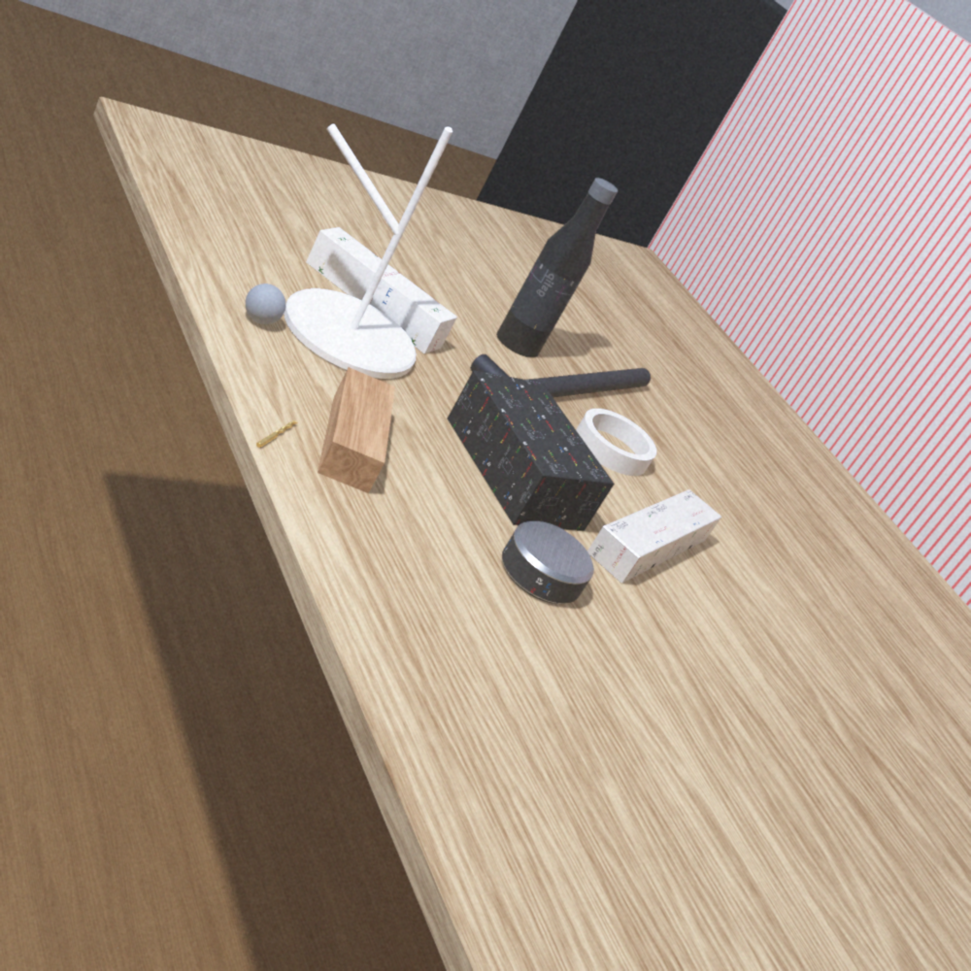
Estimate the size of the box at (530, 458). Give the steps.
Physical span ≈ 20.1 cm
Edges: (471, 375), (582, 530)
Span in the image = √((582 − 471)² + (530 − 375)²) = 191 px
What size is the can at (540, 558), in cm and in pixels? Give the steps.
Physical span ≈ 8.2 cm
Edges: (510, 538), (584, 587)
Span in the image = √((584 − 510)² + (587 − 538)²) = 89 px
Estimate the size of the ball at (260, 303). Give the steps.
Physical span ≈ 4.2 cm
Edges: (245, 303), (285, 303)
Span in the image = 285 − 245 = 40 px
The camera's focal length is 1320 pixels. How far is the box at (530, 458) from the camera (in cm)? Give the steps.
Depth = focal length × physical span ÷ span in the image = 1320 × 20.1 ÷ 191 = 138.9 cm
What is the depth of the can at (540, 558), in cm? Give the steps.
Depth = focal length × physical span ÷ span in the image = 1320 × 8.2 ÷ 89 = 121.6 cm
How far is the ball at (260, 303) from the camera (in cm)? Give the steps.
Depth = focal length × physical span ÷ span in the image = 1320 × 4.2 ÷ 40 = 138.6 cm
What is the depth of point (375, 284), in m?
1.422
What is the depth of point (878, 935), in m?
1.066
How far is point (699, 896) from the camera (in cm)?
100.5
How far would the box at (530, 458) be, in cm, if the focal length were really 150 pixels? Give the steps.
Depth = focal length × physical span ÷ span in the image = 150 × 20.1 ÷ 191 = 15.8 cm
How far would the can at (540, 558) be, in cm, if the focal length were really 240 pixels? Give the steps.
Depth = focal length × physical span ÷ span in the image = 240 × 8.2 ÷ 89 = 22.1 cm
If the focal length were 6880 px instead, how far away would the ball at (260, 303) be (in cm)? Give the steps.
Depth = focal length × physical span ÷ span in the image = 6880 × 4.2 ÷ 40 = 722.4 cm
